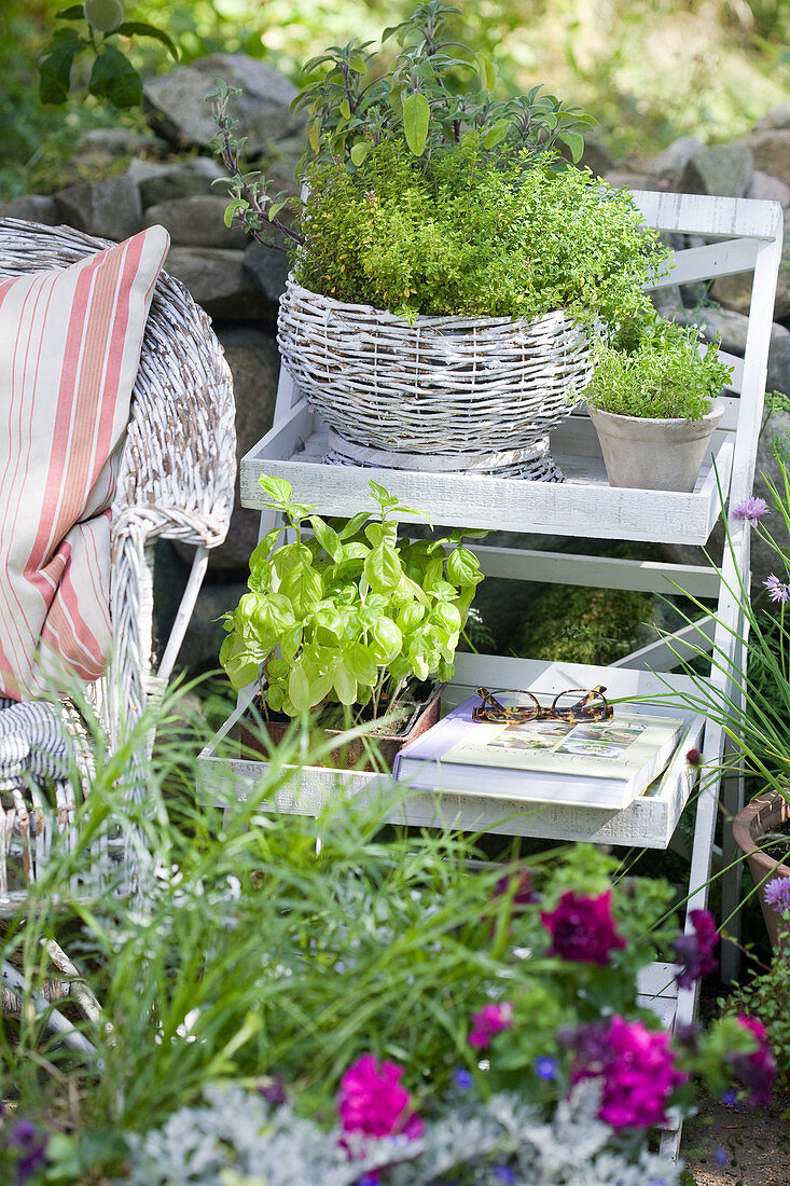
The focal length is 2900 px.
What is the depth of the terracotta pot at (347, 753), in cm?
292.5
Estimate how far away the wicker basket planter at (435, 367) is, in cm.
289.8
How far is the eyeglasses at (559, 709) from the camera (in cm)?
301.3
